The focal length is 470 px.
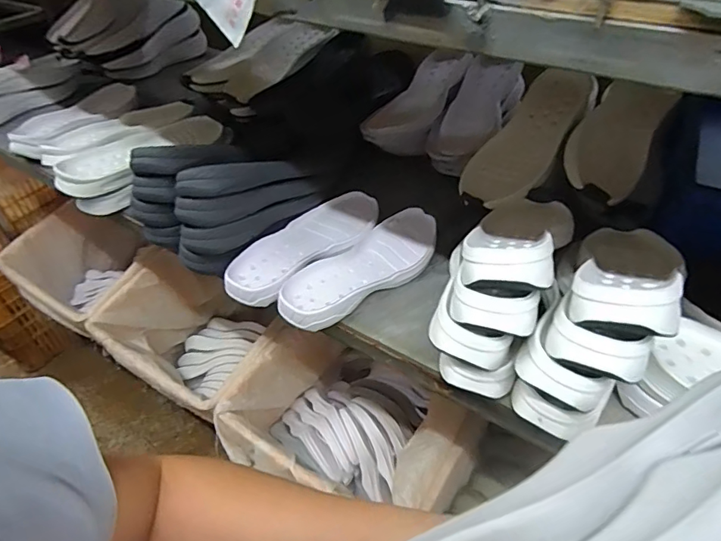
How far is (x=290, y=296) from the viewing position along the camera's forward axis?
60.4 centimetres

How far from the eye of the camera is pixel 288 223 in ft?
2.340

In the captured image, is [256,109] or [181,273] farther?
[181,273]

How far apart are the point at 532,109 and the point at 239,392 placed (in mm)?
797

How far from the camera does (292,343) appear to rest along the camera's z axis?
1139 mm

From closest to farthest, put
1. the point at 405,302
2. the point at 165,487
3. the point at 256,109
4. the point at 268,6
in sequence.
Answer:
the point at 165,487 → the point at 268,6 → the point at 405,302 → the point at 256,109

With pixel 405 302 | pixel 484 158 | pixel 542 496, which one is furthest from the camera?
pixel 484 158

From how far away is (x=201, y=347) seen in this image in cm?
150.4

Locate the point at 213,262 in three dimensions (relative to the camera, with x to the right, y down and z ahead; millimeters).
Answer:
(-204, -11, 647)

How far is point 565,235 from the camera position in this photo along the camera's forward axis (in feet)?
1.747

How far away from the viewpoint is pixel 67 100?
1.115 meters

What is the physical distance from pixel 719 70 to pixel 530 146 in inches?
17.96

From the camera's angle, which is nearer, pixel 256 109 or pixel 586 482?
pixel 586 482

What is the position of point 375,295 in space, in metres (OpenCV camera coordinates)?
(0.021, 0.033, 0.626)

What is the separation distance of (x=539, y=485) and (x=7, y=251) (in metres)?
1.759

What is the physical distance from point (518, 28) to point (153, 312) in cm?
132.8

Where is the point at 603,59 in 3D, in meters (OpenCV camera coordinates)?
(0.136, -0.118, 0.261)

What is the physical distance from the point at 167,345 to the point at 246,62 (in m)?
0.898

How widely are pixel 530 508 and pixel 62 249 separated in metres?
1.753

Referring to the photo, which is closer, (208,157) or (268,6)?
(268,6)

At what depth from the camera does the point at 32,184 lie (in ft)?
5.030

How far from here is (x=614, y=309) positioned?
378mm

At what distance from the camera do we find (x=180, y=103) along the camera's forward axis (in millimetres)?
1010
